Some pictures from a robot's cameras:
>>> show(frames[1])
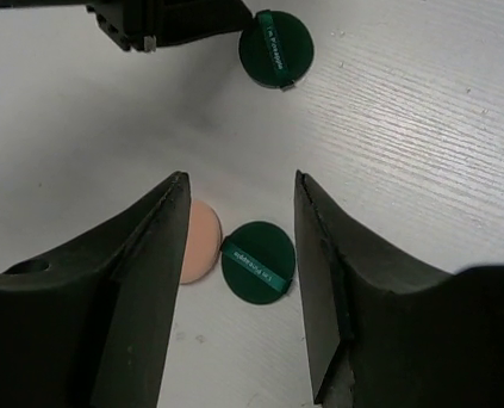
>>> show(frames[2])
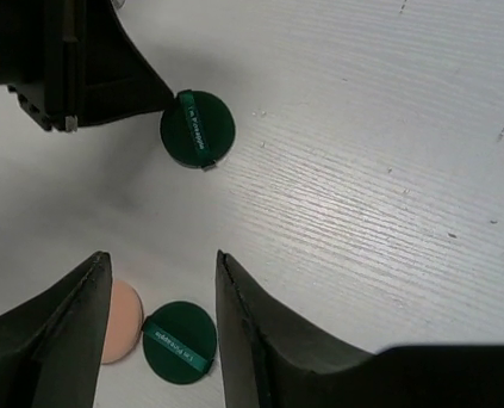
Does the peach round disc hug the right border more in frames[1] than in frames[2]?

yes

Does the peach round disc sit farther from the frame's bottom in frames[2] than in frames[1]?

no

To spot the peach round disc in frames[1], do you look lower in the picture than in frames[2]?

no

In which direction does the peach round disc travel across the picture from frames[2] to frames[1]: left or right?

right

